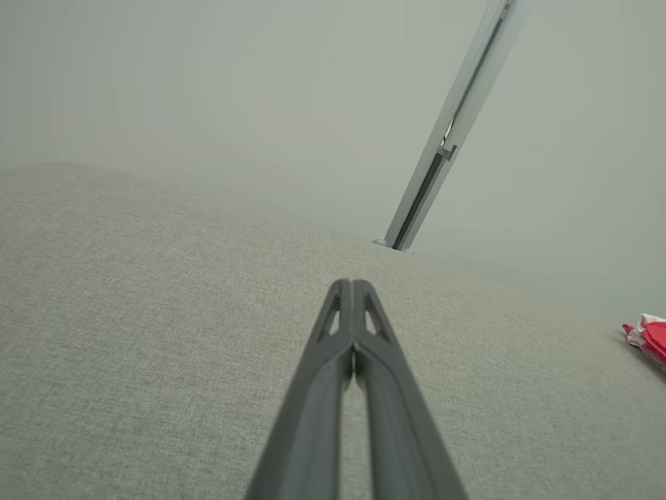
Based on this photo, what's the distance between pixel <70, 275> and pixel <494, 119> in inches?
I get 29.7 inches.

Please determine how far apart pixel <534, 449> and pixel <626, 154> are. Answer in inches.
Roughly 31.2 inches.

Determine whether pixel <626, 154> is positioned farther from the camera than pixel <534, 449>. (yes/no)
yes

Please determine whether pixel <434, 389> is closer to the camera than pixel <207, 476>. (yes/no)
no

